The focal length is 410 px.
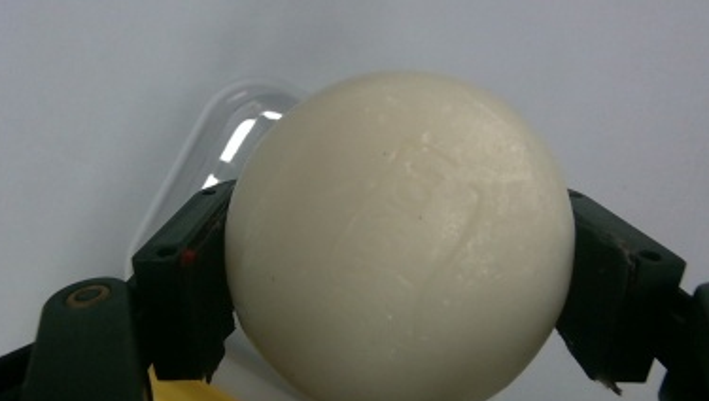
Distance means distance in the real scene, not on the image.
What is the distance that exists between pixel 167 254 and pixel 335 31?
12.0 cm

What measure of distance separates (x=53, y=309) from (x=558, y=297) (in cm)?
8.4

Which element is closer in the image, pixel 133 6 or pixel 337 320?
pixel 337 320

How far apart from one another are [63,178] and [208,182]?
0.06 meters

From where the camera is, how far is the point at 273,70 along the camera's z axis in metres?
0.16

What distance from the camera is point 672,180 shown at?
152 millimetres

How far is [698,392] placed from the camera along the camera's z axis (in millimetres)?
61

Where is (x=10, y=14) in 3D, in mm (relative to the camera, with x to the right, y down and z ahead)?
(-146, -79, 170)

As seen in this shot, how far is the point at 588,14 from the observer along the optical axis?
0.15 metres

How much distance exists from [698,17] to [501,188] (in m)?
0.15

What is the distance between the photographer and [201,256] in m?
0.07

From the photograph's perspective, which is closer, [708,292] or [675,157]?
[708,292]

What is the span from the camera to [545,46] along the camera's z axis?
0.15 meters

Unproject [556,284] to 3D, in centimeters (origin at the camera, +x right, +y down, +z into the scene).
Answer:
(3.5, 1.5, 7.2)

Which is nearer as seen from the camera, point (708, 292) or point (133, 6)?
point (708, 292)

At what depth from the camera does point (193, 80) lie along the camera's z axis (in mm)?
164

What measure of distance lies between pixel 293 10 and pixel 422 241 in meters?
0.13

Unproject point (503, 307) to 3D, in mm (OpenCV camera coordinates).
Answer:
(24, 17, 68)

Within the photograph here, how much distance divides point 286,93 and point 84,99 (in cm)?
8.6

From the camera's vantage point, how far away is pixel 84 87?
167mm

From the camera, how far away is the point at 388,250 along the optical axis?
6.7 cm
